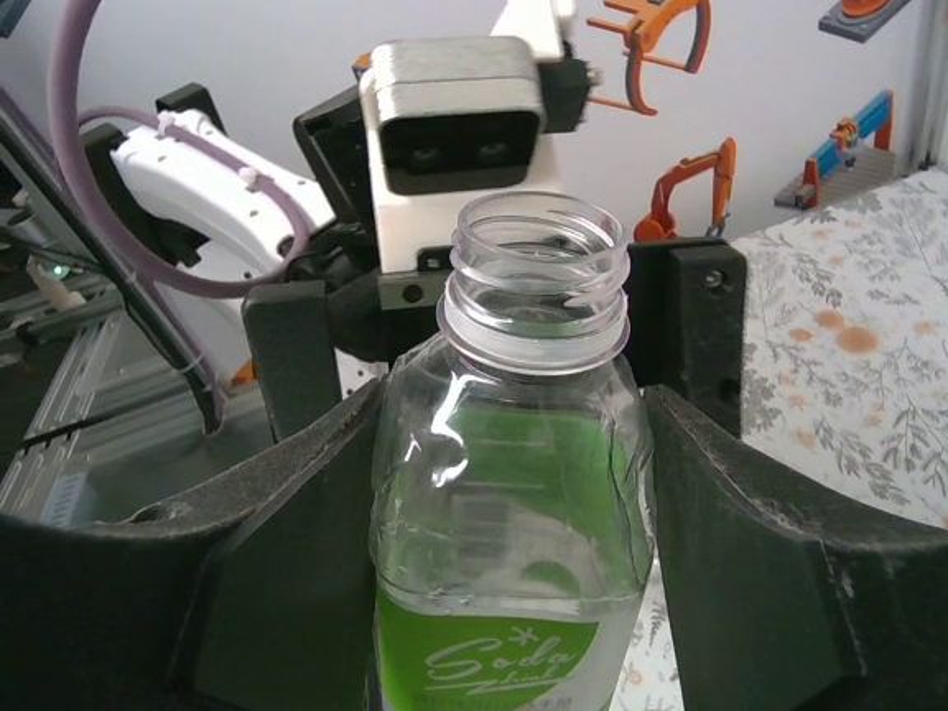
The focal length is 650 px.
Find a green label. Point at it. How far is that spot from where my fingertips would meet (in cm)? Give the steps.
Where the fingertips would meet: pixel (522, 396), depth ~ 14.9 cm
Green label: pixel (445, 662), depth ~ 10.9 cm
Forward = object depth - fingertip depth = 10.9 - 14.9 = -4.0 cm
Right of the fingertips ~ -1.3 cm
Down from the fingertips ~ 4.0 cm
Total distance = sqrt(forward**2 + right**2 + down**2) = sqrt((-4.0)**2 + (-1.3)**2 + 4.0**2) = 5.8 cm
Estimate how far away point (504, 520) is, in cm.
10.6
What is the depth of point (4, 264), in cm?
69.3
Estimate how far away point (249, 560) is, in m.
0.067
